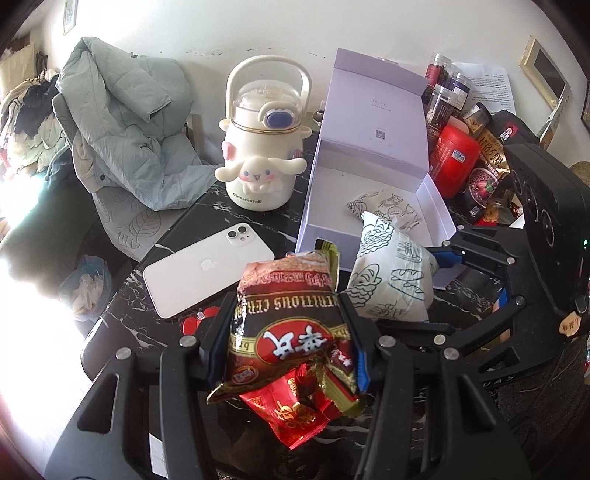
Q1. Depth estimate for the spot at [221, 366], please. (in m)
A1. 0.073 metres

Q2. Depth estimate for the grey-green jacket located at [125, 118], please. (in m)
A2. 0.508 metres

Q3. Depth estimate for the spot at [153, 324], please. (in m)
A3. 0.191 metres

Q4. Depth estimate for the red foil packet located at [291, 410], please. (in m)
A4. 0.133 metres

